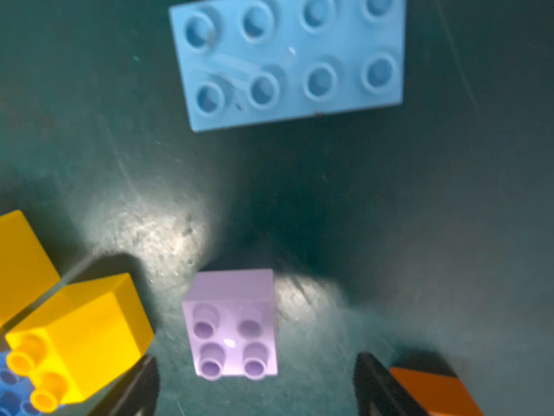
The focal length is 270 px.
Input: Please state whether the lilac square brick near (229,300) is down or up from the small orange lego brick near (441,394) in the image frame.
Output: up
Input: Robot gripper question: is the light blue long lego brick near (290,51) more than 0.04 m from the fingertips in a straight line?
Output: yes
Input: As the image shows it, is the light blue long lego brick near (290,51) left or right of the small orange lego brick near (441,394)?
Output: left
